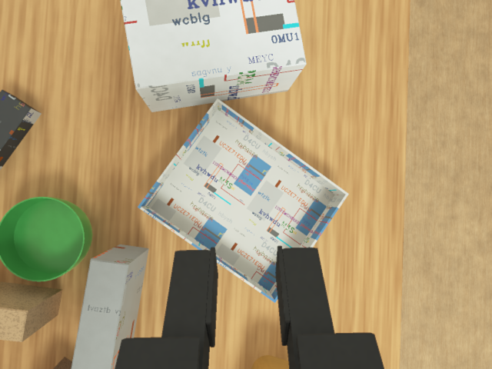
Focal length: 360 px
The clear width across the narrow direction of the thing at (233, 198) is 0.11 m.
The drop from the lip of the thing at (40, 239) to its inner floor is 0.02 m.
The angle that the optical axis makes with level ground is 84 deg.
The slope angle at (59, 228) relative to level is 0 deg.
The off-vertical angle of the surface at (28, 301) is 0 deg.
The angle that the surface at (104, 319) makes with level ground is 0 deg.
